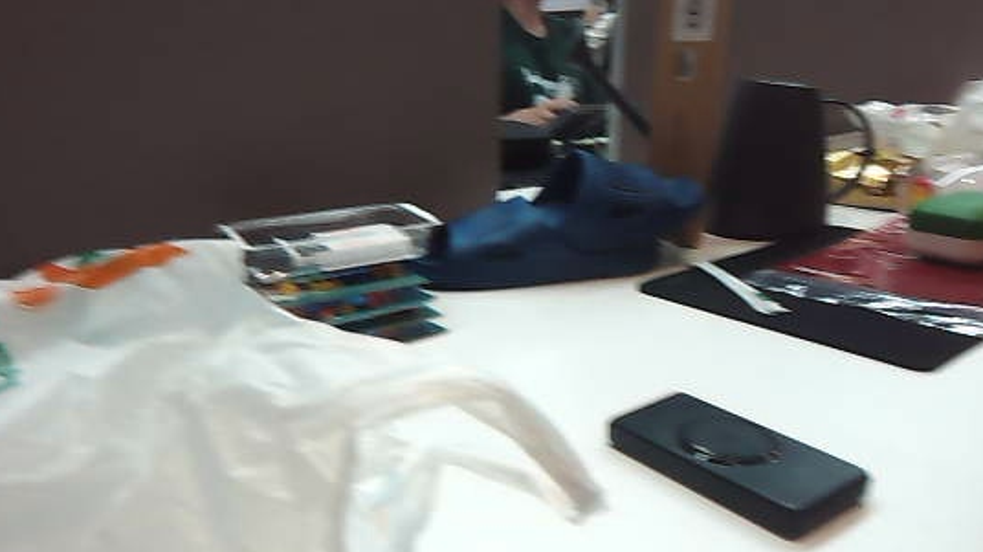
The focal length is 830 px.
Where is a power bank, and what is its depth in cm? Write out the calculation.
Location: (780, 483)
Edge pixels: (627, 414), (841, 511)
Apparent span = sqrt((841 - 627)^2 + (511 - 414)^2) = 235 px
Physical span ≈ 13.7 cm
Distance from the camera = focal length * physical span / apparent span = 830 * 13.7 / 235 = 48.4 cm
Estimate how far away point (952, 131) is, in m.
1.139
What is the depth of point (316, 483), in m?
0.250
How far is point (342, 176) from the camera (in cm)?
86.1
